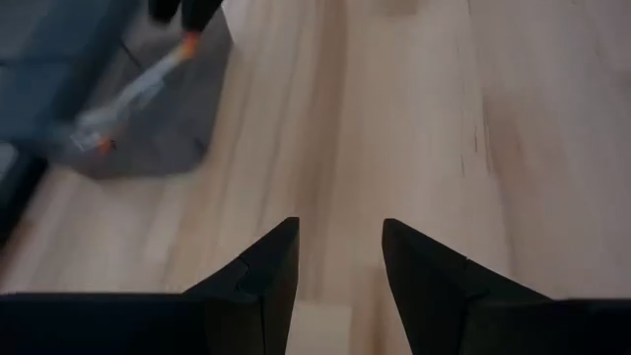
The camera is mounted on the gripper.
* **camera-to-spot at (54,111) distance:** 12.0 inches.
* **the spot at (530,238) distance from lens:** 7.7 inches.
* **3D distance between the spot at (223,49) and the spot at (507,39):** 10.4 inches.
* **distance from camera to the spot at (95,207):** 10.5 inches.
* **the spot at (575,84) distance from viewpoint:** 9.4 inches.
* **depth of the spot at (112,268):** 9.3 inches.
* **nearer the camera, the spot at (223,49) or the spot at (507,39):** The spot at (507,39).
